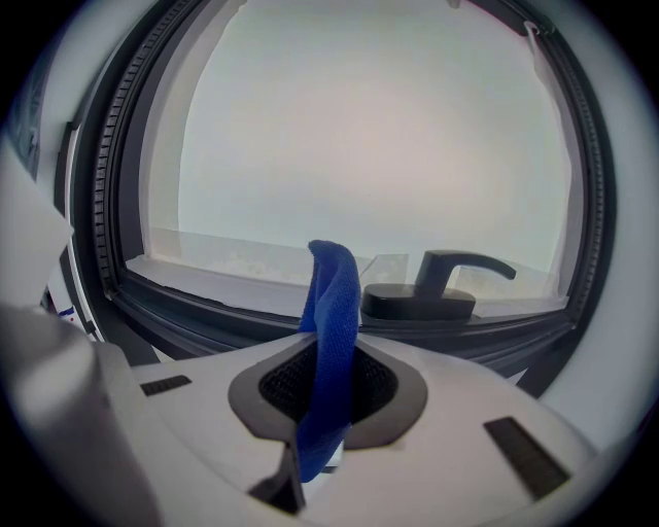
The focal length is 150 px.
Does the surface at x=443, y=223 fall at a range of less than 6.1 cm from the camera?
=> No
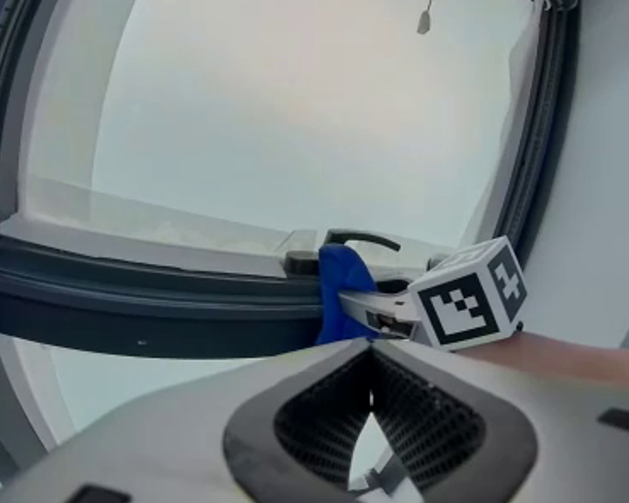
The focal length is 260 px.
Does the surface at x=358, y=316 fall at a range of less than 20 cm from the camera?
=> No
